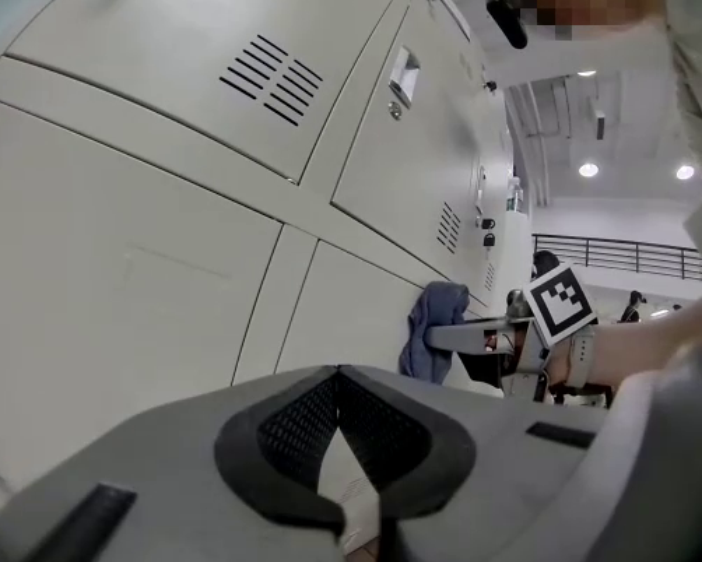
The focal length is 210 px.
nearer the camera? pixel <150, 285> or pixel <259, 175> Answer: pixel <150, 285>
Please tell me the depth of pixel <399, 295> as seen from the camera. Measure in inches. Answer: 9.5 inches
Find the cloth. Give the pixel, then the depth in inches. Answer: <439, 302>, 10.1 inches
